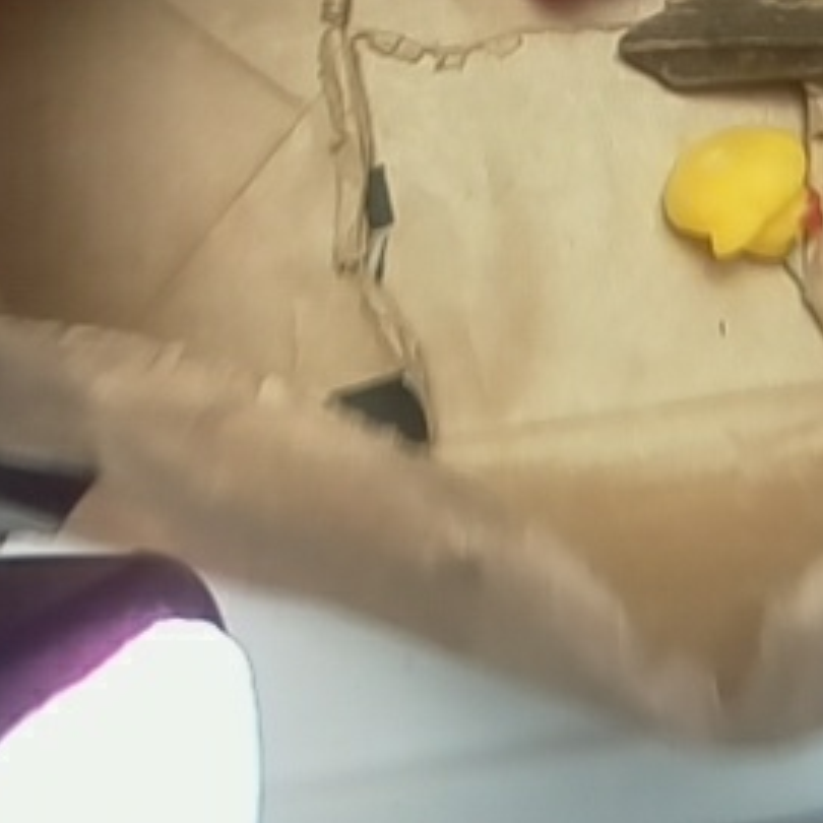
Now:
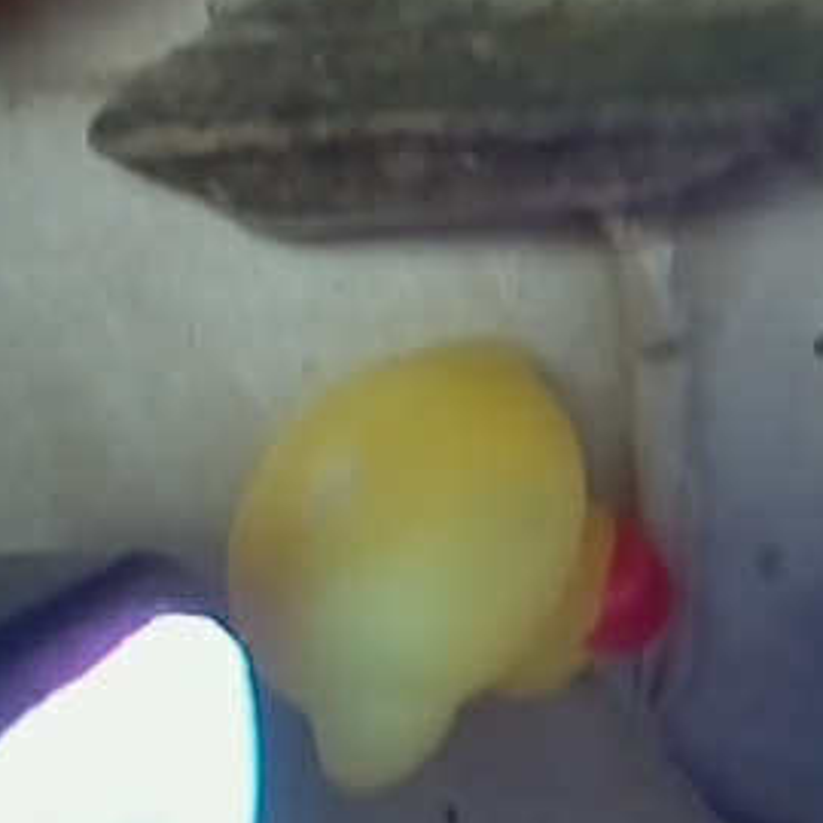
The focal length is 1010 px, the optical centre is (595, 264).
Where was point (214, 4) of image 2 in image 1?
[668, 1]
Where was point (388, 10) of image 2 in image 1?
[739, 7]
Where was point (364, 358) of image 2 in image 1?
[704, 138]
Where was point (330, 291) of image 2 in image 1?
[693, 112]
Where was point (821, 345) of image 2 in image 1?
out of view
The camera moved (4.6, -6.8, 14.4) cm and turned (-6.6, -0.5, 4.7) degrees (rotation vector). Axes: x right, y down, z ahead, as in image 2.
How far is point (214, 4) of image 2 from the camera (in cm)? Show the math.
Same point in image 1: (668, 1)
Lens distortion: small
Corrected for the turn = (668, 1) rotated by (6.6, 0.5, -4.7) degrees = (652, -134)
Shift in x = 652 - 214 = 438 px
Pixels from centre = 652 - 595 = 57 px
Depth = (focal length * move right - pixels from centre * move ahead) / shift = (1010 * 4.6 - 57 * 14.4) / 438 = (4646 - 820.8) / 438 = 3825.2 / 438 = 8.7 cm
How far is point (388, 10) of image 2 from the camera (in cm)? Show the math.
Same point in image 1: (739, 7)
Lens distortion: small
Corrected for the turn = (739, 7) rotated by (6.6, 0.5, -4.7) degrees = (726, -133)
Shift in x = 726 - 388 = 338 px
Pixels from centre = 726 - 595 = 131 px
Depth = (focal length * move right - pixels from centre * move ahead) / shift = (1010 * 4.6 - 131 * 14.4) / 338 = (4646 - 1886.4) / 338 = 2759.6 / 338 = 8.2 cm
